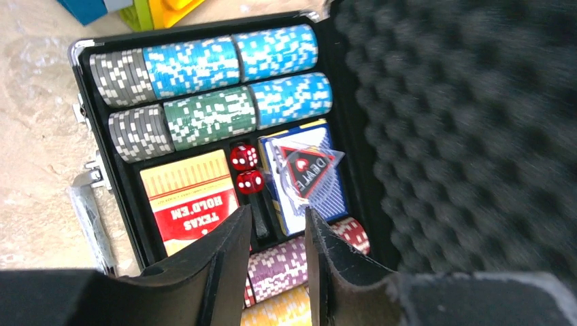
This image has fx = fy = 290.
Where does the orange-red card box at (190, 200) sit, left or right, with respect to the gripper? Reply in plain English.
Left!
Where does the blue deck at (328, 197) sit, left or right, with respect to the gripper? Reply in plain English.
Right!
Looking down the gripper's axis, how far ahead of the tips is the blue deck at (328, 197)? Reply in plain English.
Close to 8.0 cm.
